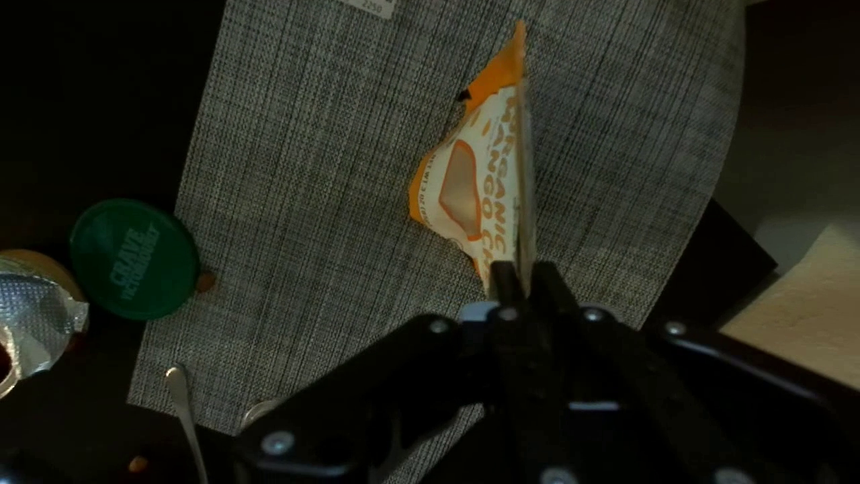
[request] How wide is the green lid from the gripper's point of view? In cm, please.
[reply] 9.0 centimeters
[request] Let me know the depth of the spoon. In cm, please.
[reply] 37.8 centimeters
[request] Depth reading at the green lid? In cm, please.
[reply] 34.5 centimeters
